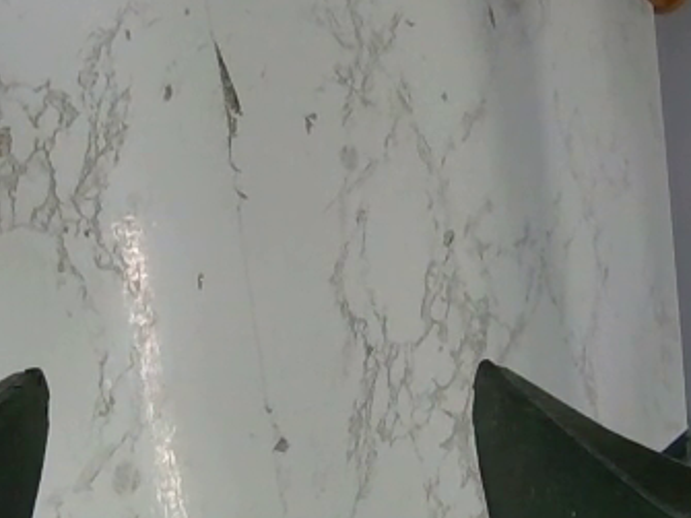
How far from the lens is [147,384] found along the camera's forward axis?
1.034 ft

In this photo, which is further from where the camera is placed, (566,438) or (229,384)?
(229,384)

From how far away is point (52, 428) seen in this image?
0.283 metres

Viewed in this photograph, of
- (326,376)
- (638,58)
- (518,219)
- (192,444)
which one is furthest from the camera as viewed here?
(638,58)

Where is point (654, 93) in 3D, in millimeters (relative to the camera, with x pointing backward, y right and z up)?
(-732, 267, 143)

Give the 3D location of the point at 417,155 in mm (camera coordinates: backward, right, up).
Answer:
(-458, 39, 57)

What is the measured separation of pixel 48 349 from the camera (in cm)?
28.3

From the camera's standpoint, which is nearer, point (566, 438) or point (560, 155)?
point (566, 438)

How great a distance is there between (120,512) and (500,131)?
34.2cm

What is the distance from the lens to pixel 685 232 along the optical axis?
80.2 centimetres

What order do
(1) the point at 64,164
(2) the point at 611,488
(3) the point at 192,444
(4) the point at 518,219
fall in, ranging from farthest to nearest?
1. (4) the point at 518,219
2. (3) the point at 192,444
3. (1) the point at 64,164
4. (2) the point at 611,488

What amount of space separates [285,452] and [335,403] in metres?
0.040

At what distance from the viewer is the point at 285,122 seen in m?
0.380

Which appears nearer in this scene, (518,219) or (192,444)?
(192,444)

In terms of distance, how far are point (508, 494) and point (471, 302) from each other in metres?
0.370

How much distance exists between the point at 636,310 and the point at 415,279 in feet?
1.014

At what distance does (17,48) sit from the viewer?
279 mm

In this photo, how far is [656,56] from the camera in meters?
0.737

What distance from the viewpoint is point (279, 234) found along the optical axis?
374 mm

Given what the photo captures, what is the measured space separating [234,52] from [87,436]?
177mm

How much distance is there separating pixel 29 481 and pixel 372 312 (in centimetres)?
30.1

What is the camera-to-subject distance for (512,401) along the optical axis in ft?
0.423

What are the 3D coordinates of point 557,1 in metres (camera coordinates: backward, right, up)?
(-0.595, 0.149, 0.183)
